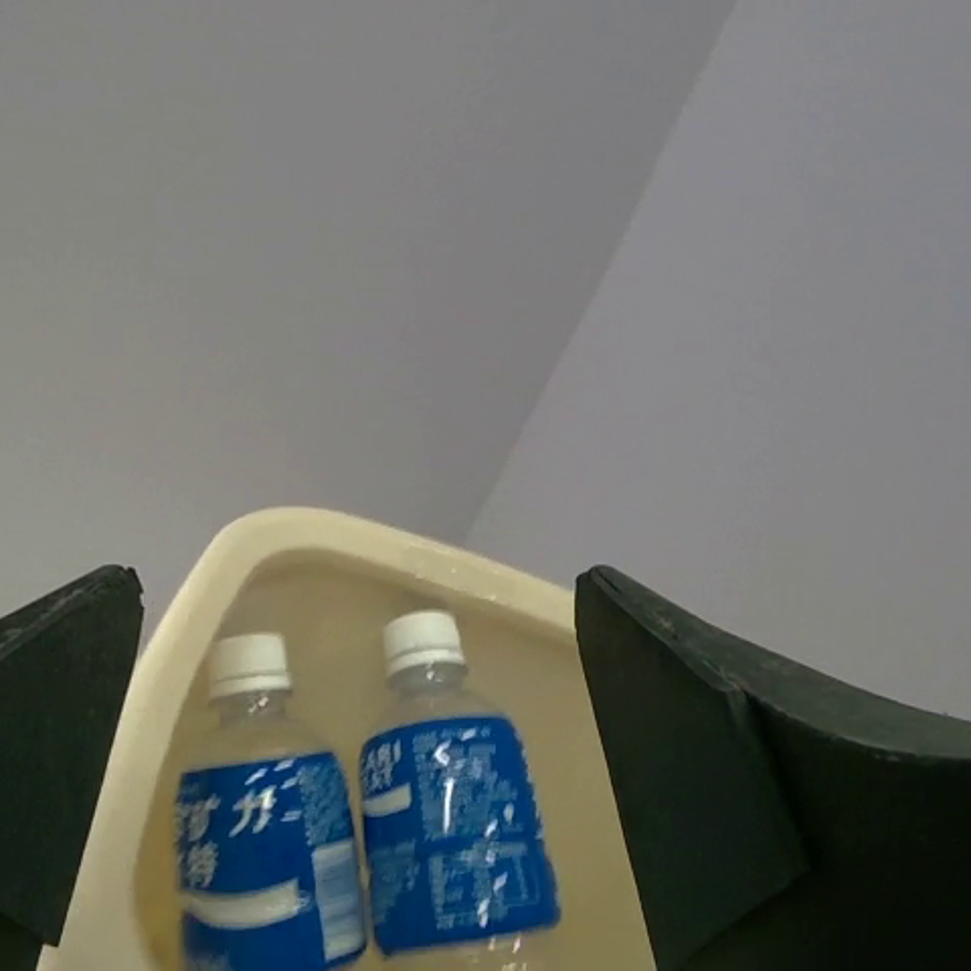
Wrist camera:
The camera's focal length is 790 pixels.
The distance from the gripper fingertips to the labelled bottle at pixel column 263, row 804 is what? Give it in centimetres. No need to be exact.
12 cm.
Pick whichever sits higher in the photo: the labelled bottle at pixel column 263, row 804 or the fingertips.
The fingertips.
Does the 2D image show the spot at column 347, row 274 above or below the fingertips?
Above.
